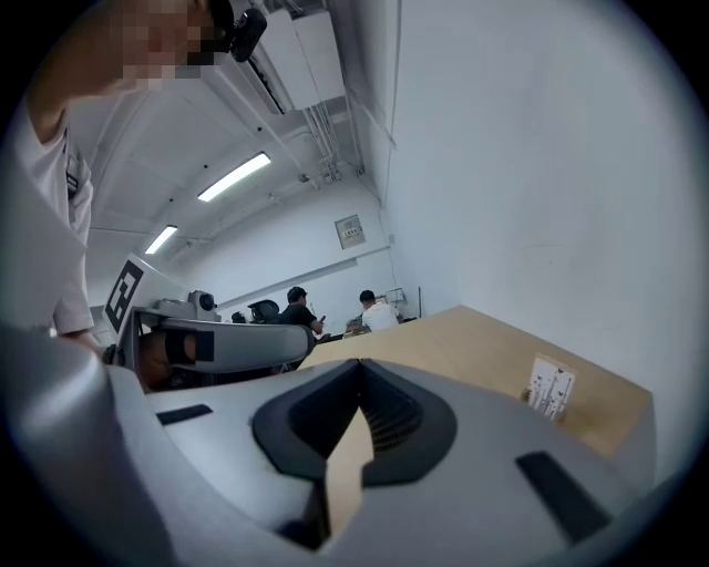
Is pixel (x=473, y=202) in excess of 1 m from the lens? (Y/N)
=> N
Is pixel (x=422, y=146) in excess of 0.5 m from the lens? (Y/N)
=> Y
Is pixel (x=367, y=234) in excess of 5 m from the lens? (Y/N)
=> N
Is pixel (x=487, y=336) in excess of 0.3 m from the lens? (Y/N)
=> Y
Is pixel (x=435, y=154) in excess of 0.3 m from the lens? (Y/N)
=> Y
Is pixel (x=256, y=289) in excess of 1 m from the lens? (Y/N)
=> Y
